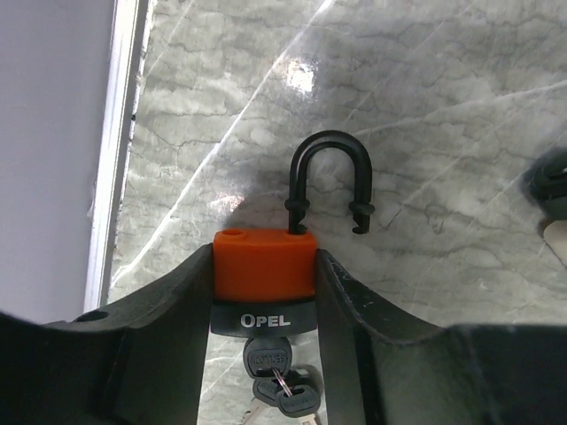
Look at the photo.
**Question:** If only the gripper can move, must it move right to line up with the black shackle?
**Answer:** Yes.

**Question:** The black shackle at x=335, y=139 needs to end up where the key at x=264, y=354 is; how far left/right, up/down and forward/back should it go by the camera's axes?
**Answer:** 2.8 centimeters to the left; 9.3 centimeters down; 2.6 centimeters forward.

